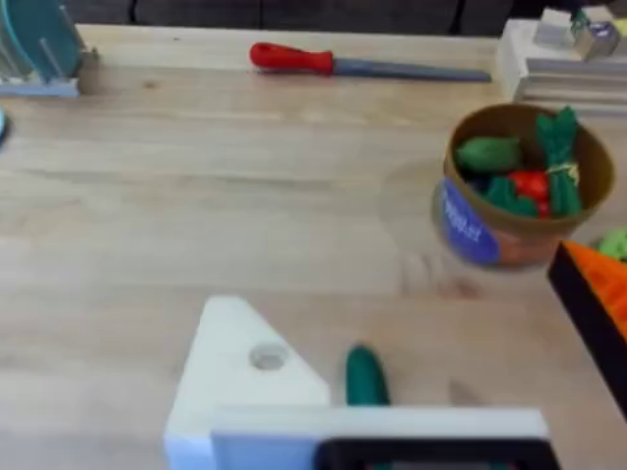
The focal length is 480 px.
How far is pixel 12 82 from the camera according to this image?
0.59 metres

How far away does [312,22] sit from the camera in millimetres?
2149

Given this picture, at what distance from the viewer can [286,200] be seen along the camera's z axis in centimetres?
50.4

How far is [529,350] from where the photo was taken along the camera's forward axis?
0.41 m

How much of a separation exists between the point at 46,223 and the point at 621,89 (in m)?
0.66

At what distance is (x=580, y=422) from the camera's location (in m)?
0.38

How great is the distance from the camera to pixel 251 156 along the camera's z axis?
1.770 feet

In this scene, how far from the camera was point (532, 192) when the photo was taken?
0.42 meters

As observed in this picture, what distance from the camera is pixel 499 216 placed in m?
0.37

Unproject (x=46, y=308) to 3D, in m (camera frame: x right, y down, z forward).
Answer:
(-0.245, 0.068, 0.443)

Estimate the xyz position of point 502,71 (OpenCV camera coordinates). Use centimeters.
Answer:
(23.9, -20.7, 59.8)

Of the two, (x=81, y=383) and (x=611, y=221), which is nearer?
(x=81, y=383)

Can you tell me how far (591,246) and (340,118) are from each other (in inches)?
12.01

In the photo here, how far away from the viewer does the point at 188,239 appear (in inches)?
18.91

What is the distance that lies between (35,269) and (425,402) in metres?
0.38

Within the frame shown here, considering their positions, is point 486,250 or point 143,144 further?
point 143,144

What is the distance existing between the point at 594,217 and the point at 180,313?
0.42 m

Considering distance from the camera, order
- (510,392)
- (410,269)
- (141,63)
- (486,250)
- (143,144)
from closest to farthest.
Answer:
(510,392)
(486,250)
(410,269)
(143,144)
(141,63)

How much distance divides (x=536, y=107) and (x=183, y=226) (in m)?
0.36

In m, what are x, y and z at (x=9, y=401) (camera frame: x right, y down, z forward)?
(-0.252, 0.138, 0.401)

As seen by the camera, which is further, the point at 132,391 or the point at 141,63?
the point at 141,63

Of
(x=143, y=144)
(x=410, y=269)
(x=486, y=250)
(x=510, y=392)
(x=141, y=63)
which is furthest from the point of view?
(x=141, y=63)

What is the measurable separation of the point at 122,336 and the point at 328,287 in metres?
0.19
